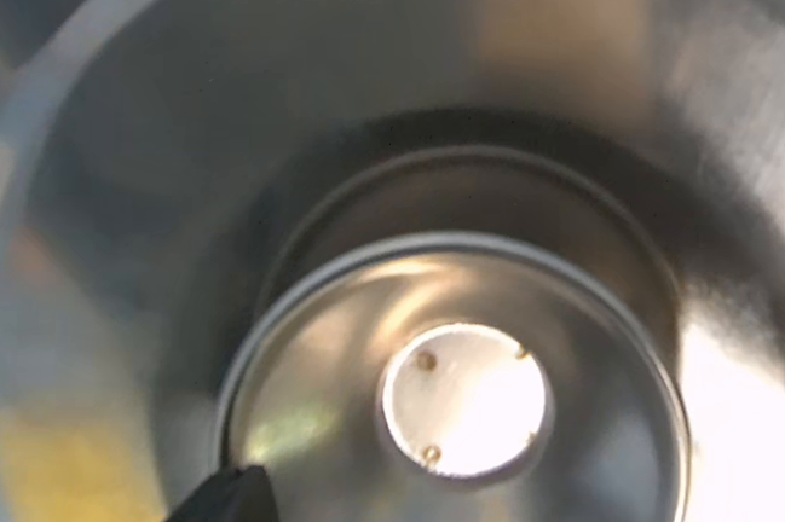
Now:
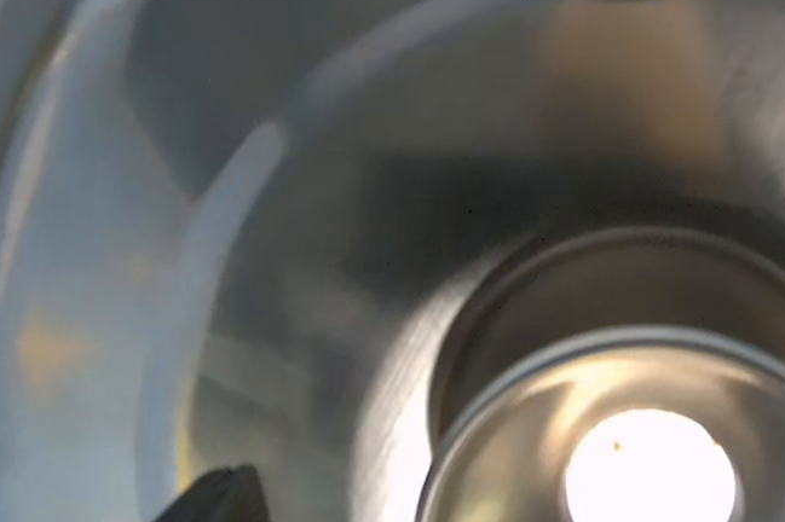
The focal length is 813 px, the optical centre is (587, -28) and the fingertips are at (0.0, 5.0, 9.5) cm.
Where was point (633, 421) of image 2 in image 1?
[450, 336]
